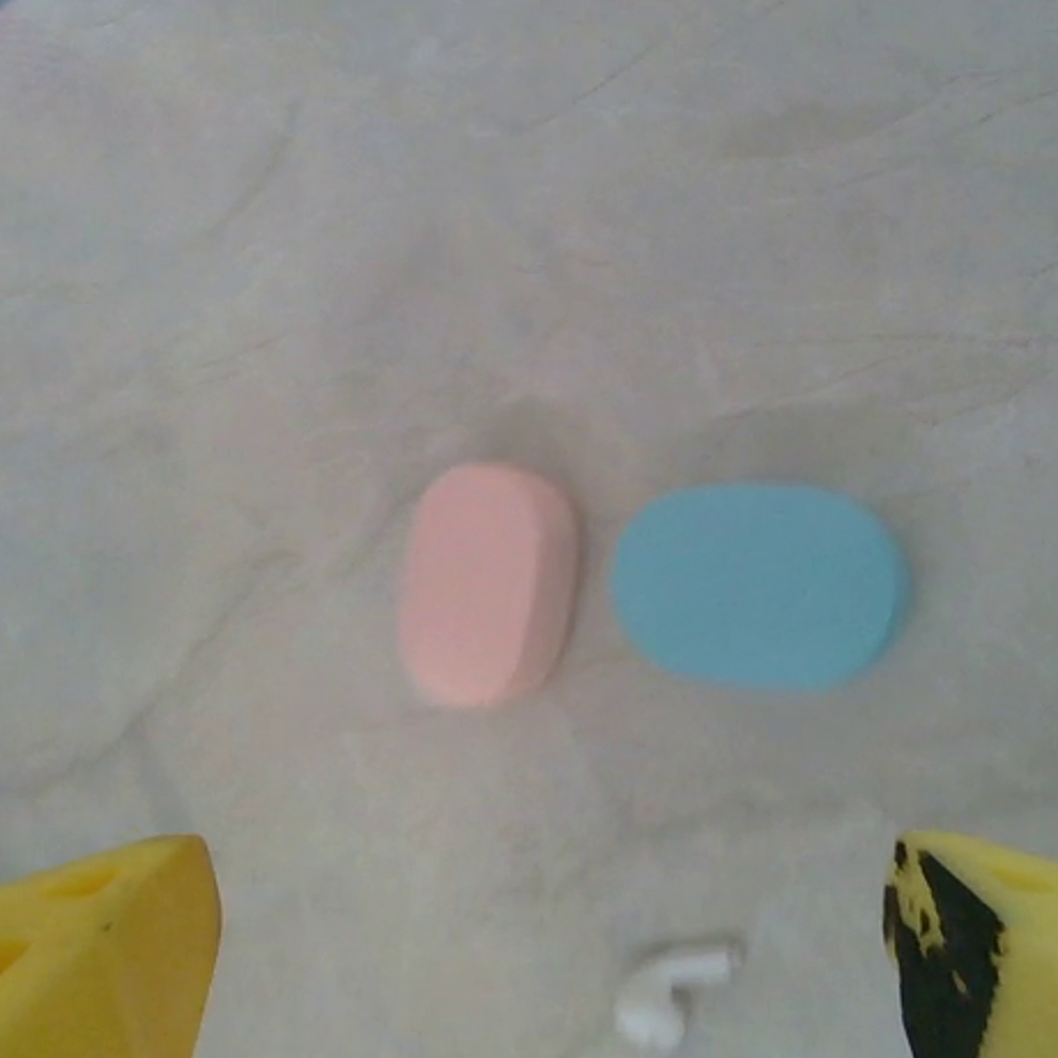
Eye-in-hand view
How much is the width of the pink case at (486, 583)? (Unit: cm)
4.3 cm.

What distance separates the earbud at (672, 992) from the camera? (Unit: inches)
8.2 in.

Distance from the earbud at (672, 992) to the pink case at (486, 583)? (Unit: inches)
4.1 in.

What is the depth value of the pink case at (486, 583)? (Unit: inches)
8.4 in.

